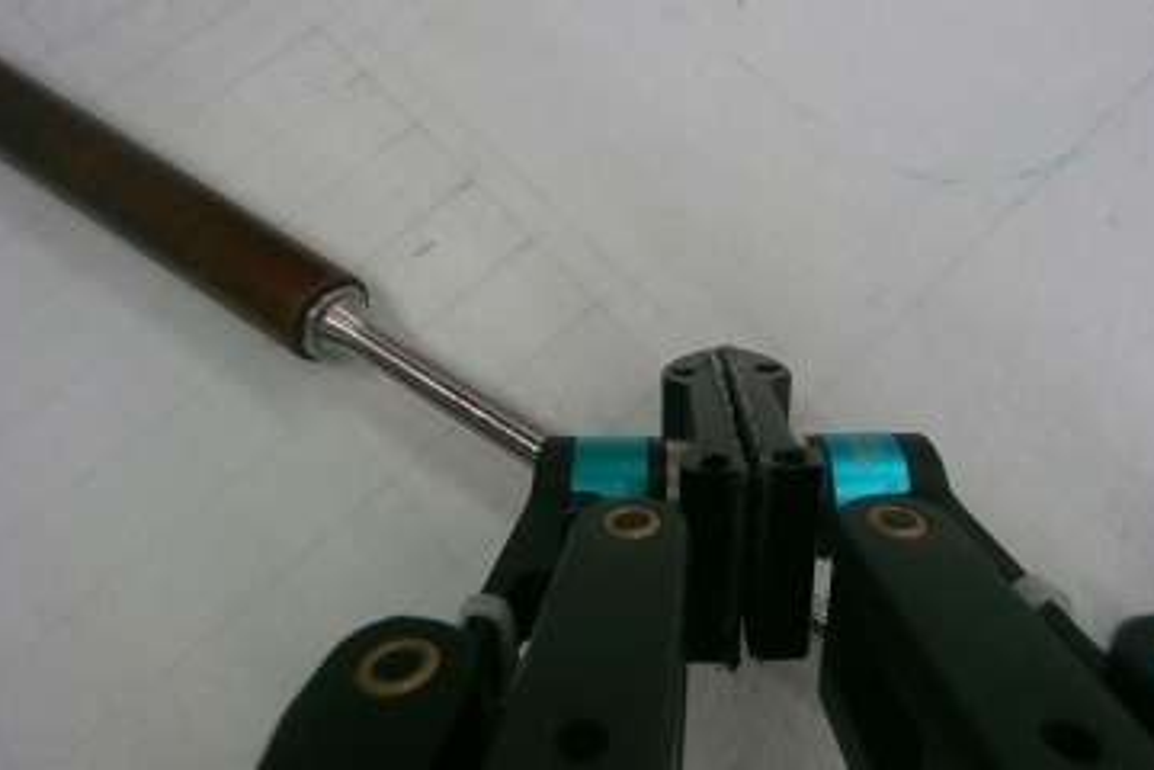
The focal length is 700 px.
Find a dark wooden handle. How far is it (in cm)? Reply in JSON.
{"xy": [248, 264], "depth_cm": 12.5}
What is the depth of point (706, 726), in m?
0.105
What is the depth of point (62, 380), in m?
0.131
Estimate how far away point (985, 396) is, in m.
0.120
